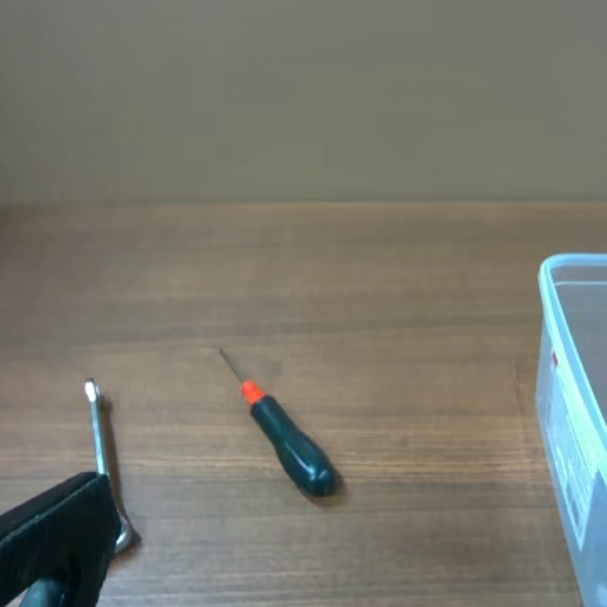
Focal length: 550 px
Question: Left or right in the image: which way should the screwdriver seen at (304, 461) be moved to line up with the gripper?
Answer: right

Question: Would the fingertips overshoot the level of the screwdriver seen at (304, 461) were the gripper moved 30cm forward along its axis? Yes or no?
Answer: yes

